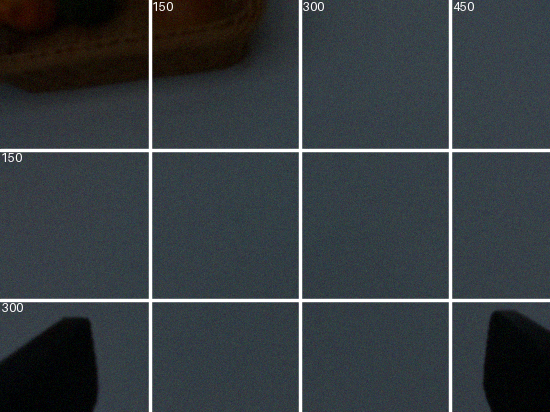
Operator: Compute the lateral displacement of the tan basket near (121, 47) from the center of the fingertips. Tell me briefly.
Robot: 12.0 centimetres left, approximately.
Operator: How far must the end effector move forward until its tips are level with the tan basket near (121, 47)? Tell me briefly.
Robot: Around 35.9 centimetres forward.
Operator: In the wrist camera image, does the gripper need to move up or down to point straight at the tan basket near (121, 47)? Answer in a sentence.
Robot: It's up.
